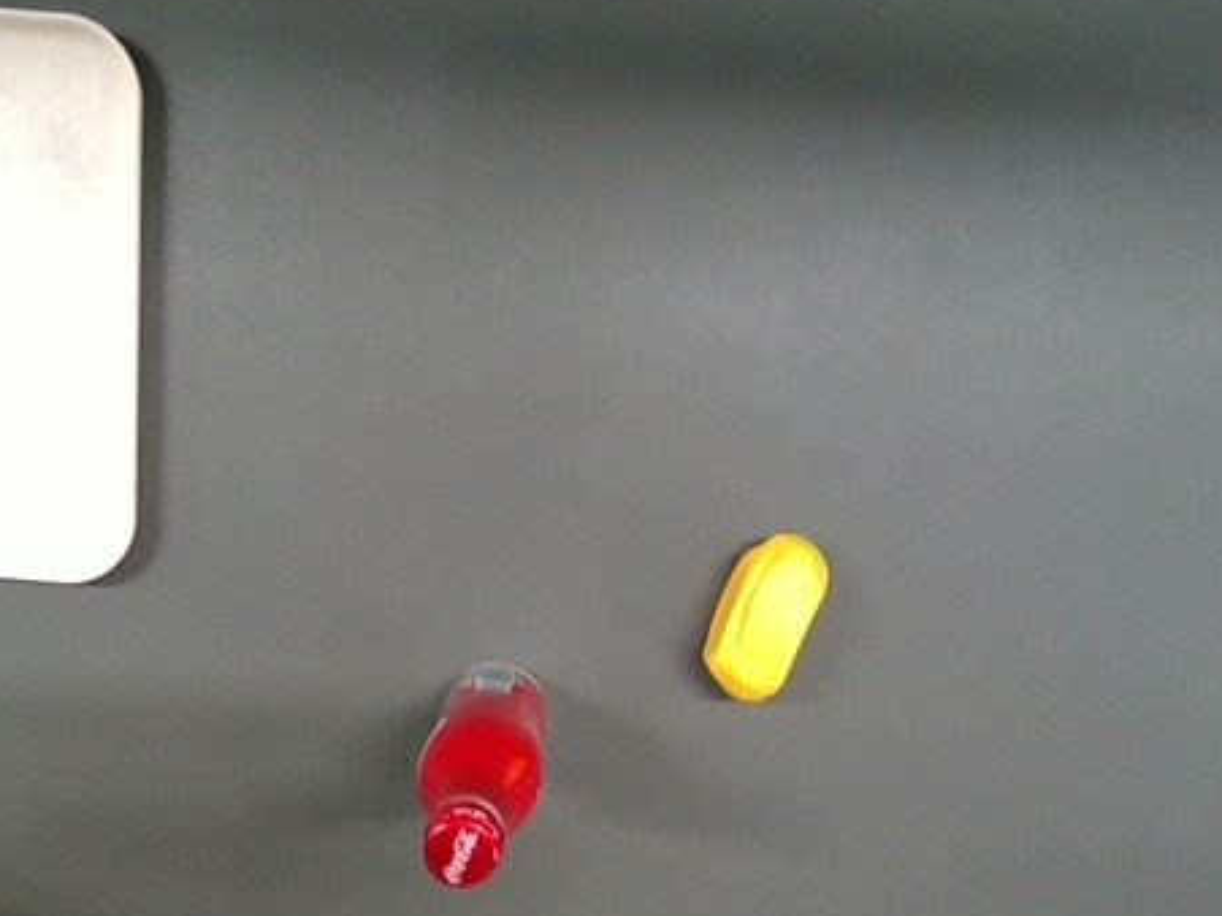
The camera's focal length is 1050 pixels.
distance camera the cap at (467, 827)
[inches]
about 14.3 inches
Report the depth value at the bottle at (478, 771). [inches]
about 15.8 inches
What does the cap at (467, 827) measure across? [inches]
about 1.1 inches
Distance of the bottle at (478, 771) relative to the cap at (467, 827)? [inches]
about 1.6 inches
